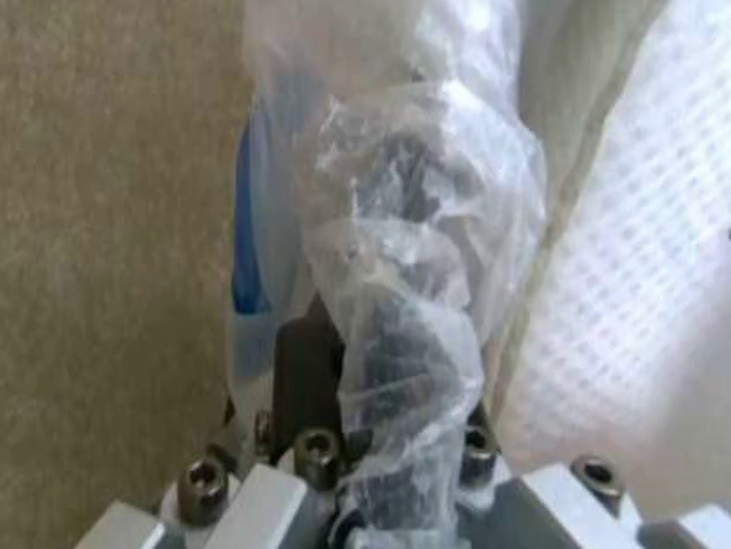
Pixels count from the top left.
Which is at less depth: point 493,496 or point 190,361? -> I'd say point 493,496.
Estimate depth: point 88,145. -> Roughly 14.7 inches from the viewpoint.
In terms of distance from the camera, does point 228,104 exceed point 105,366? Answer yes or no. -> yes
